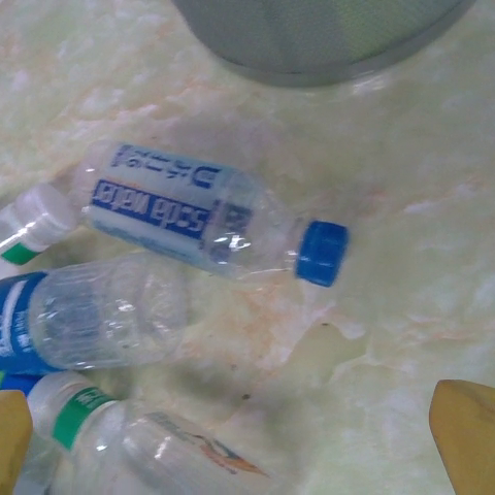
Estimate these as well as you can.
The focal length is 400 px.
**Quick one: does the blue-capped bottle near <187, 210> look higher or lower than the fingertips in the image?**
Higher

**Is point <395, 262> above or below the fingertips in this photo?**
Above

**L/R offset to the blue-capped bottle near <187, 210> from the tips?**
Left 2 cm

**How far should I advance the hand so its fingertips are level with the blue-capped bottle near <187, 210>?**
Roughly 13 cm

